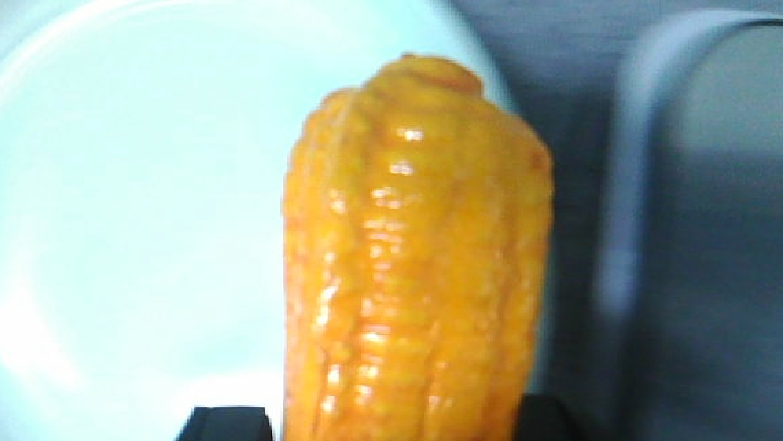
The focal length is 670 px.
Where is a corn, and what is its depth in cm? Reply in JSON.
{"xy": [419, 186], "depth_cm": 9.7}
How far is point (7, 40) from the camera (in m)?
0.204
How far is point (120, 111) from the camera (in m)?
0.203
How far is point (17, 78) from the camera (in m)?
0.207
